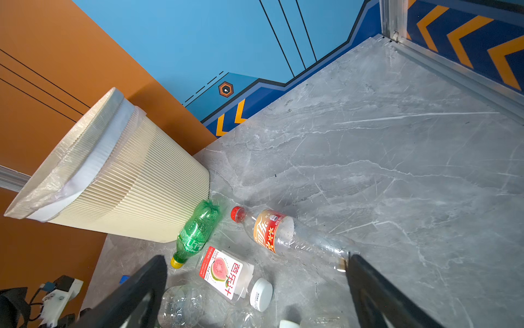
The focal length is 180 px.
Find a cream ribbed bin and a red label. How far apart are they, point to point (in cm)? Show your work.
Cream ribbed bin: at (148, 187), depth ≈ 37.5 cm
Red label: at (270, 217), depth ≈ 31.5 cm
Gap across the image ≈ 24.7 cm
Depth gap = 37.5 − 31.5 = 6.0 cm
Straight-line distance = √(gap across the image² + depth gap²) = √(24.7² + 6.0²) = 25.4 cm
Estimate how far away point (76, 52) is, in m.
0.43
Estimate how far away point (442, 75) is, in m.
0.34
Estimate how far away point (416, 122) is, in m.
0.32
